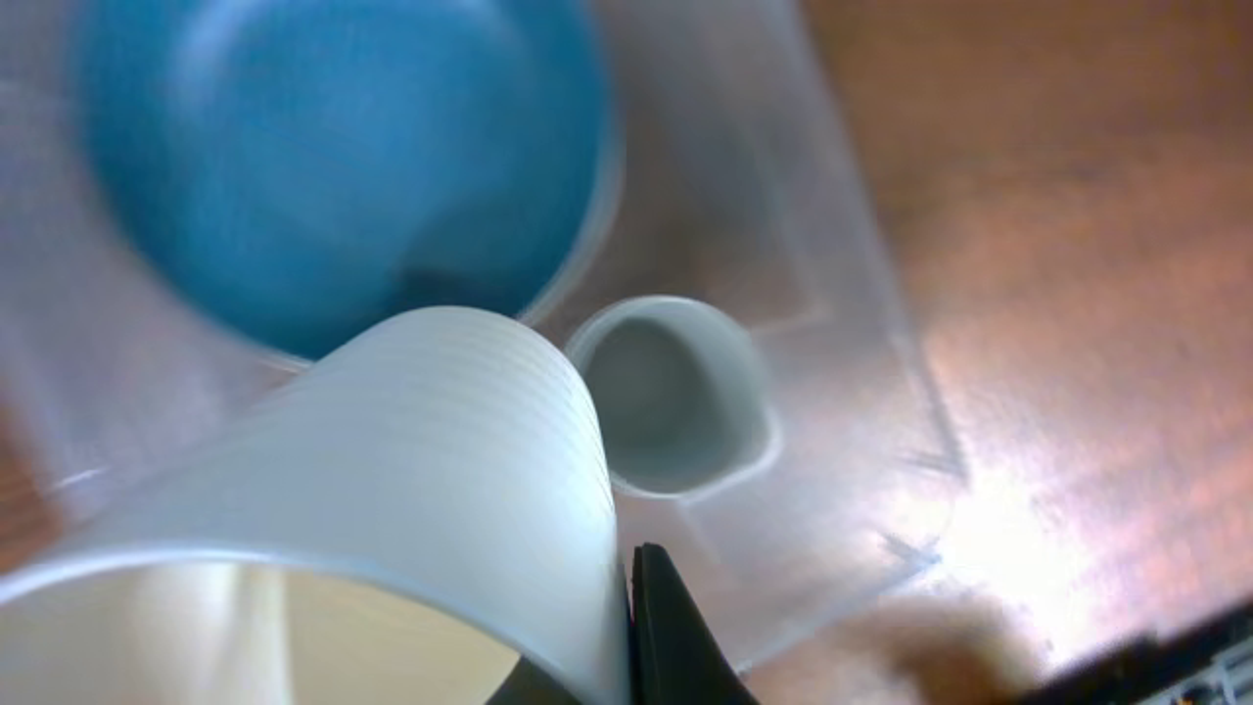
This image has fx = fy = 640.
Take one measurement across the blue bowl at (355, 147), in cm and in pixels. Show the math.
Actual size ≈ 20.8 cm
Edge pixels: (98, 179), (613, 179)
Size in the image = 613 - 98 = 515 px
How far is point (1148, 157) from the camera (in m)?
0.421
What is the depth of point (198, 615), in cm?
9.5
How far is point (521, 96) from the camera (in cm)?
30.3
